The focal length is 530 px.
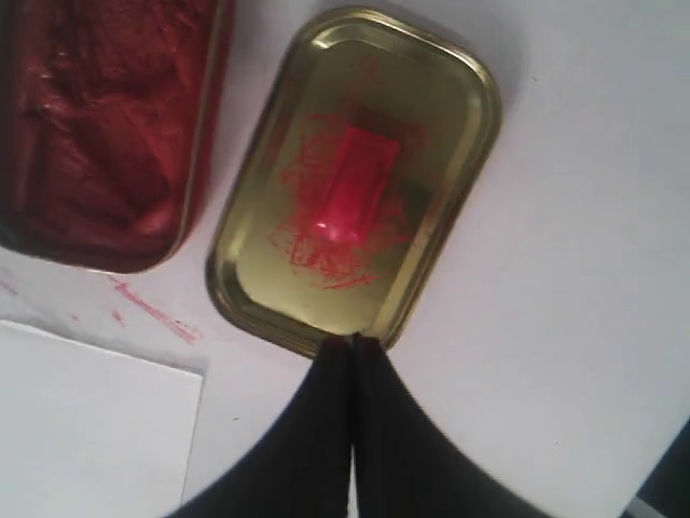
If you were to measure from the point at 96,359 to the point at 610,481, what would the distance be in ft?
0.759

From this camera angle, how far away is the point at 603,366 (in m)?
0.225

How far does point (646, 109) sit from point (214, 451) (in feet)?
0.747

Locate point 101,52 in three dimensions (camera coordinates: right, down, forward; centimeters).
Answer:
(-9.1, -6.8, 20.0)

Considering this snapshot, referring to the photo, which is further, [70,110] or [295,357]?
[295,357]

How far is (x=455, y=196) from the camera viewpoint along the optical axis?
210mm

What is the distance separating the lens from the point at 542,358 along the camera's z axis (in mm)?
225

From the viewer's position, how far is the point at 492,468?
0.235 m

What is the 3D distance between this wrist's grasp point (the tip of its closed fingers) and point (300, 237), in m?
0.105

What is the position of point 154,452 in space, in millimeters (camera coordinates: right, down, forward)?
(-85, 98, 240)

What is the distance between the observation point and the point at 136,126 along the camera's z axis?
204 millimetres

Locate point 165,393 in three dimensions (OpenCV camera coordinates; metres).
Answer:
(-0.078, 0.069, 0.234)

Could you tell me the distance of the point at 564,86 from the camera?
20.3 centimetres

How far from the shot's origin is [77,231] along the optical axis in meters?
0.211

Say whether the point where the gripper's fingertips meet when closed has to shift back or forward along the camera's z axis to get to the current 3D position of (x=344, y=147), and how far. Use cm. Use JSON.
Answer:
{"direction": "forward", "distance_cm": 7.5}

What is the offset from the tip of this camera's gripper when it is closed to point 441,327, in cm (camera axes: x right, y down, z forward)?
(3.9, 0.7, 10.4)

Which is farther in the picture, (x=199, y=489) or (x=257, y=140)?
(x=199, y=489)

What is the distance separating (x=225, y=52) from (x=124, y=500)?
0.203 m

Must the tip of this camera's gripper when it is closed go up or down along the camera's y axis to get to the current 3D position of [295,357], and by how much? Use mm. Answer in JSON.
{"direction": "down", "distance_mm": 21}

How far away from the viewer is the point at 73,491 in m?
0.247

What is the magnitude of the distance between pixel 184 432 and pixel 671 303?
213 mm

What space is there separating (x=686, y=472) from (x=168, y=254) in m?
0.240

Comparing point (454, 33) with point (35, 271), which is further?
point (35, 271)

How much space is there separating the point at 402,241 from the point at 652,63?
0.114 metres

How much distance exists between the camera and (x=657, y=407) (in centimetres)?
22.8
